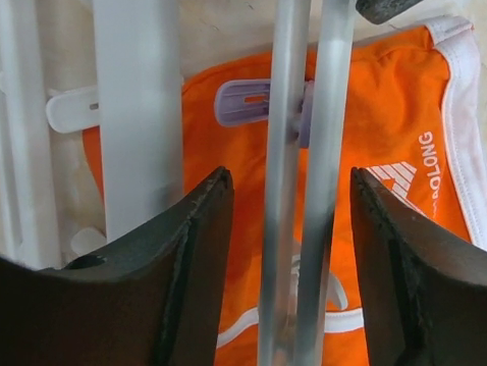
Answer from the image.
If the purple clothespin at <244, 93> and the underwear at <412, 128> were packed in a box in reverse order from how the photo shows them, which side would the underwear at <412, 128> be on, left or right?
left
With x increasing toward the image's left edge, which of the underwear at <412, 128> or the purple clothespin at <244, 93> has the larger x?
the purple clothespin
